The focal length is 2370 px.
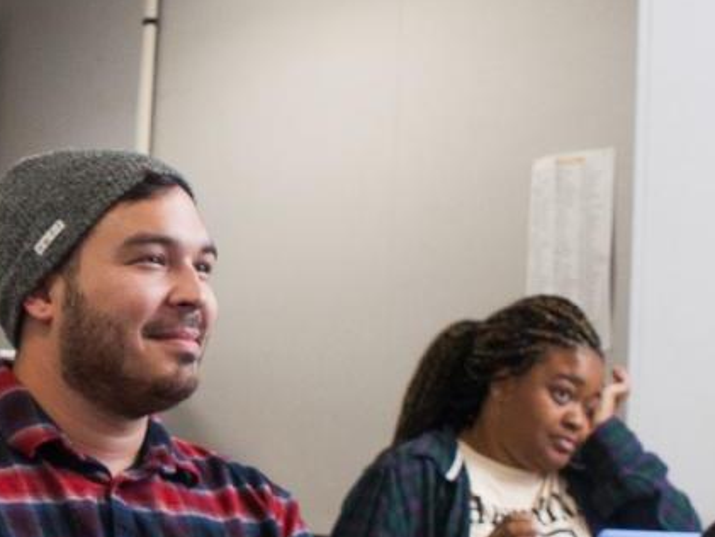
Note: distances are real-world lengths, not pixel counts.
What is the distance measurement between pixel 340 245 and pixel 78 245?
12.1ft

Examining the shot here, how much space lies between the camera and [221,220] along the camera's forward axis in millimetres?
6489

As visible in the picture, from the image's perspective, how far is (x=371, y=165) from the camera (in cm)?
599

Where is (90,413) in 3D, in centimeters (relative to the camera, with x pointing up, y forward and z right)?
(-14, 230, -26)

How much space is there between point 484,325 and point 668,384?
2.60ft

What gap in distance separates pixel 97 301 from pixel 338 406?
12.3ft

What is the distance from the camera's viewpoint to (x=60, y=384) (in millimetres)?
2327

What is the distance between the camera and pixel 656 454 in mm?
4872

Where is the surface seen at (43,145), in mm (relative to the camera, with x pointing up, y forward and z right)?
(375, 7151, -954)

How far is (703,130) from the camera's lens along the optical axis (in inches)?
203

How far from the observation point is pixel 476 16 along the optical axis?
567 cm

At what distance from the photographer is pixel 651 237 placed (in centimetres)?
507

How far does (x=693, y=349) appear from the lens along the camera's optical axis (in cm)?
510

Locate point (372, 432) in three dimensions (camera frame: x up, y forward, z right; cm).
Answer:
(-41, 592, 3)

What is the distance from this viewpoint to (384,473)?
4.05 m

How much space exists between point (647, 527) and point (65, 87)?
3245 mm
